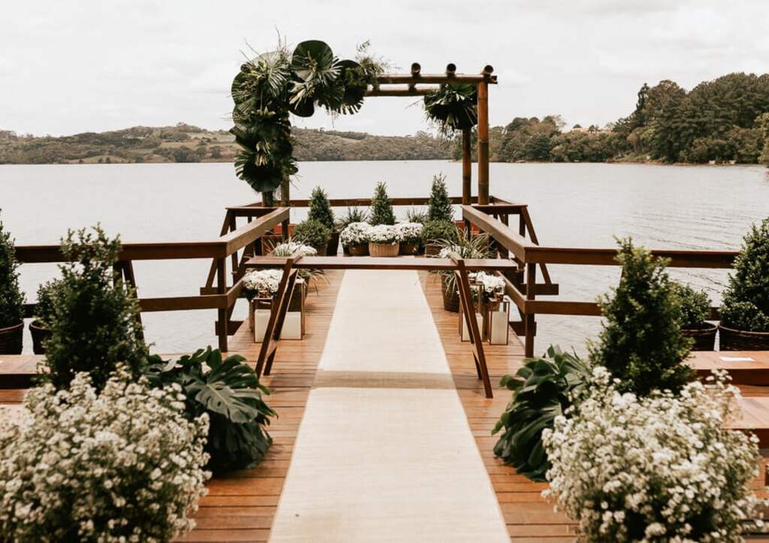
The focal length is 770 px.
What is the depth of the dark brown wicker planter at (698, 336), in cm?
609.4
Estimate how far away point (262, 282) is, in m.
6.78
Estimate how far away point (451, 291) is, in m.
7.85
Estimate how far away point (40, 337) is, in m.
6.38
